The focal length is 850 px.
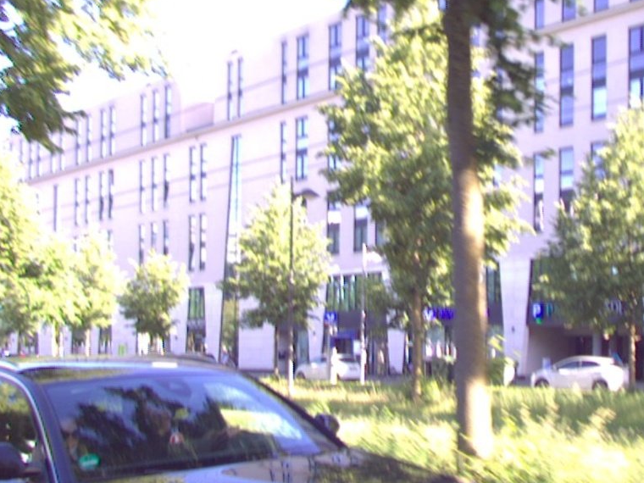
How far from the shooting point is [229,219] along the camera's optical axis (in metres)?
70.1

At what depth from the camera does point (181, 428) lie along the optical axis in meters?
5.17

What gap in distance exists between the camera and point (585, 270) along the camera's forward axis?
93.2 feet

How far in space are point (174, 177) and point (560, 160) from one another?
70.9 metres

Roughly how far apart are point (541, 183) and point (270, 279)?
54.8 feet

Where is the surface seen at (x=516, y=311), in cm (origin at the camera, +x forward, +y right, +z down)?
(4828, 1133, 390)

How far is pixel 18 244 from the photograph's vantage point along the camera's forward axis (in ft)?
140

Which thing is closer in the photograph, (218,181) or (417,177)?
(417,177)

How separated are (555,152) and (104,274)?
5395 centimetres

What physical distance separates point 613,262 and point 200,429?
94.4ft

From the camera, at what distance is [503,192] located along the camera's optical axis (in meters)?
22.3

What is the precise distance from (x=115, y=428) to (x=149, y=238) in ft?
244

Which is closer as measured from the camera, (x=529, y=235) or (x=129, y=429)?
(x=129, y=429)

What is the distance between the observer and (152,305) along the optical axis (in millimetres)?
50814

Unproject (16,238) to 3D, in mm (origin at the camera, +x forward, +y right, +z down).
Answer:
(42445, -14497, -5)

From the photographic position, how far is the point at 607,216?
2857 centimetres

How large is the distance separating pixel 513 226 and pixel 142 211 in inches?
2393

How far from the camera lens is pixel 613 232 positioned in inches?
1121

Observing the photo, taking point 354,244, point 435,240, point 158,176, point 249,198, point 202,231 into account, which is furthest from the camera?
point 158,176

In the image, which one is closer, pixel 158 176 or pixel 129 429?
pixel 129 429

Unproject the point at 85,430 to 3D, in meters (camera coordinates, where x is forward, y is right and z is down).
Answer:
(5.62, -1.54, 1.21)

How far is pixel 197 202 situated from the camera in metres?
73.1

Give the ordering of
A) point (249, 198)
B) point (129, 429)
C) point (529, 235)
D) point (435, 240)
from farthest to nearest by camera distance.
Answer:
point (249, 198) → point (529, 235) → point (435, 240) → point (129, 429)
